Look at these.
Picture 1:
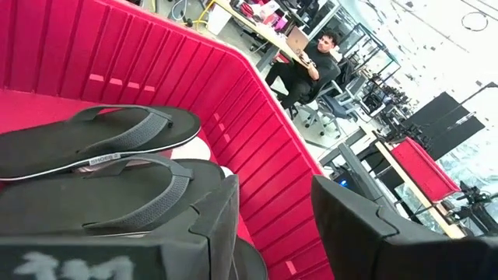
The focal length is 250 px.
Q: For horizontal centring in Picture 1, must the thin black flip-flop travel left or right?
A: Right.
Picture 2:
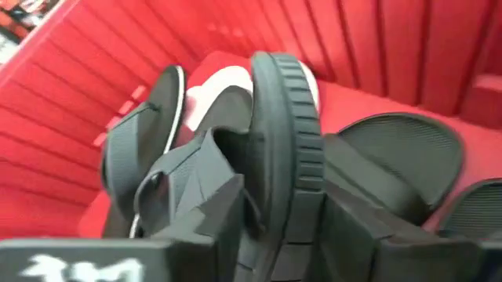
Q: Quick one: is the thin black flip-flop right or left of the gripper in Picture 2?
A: Left.
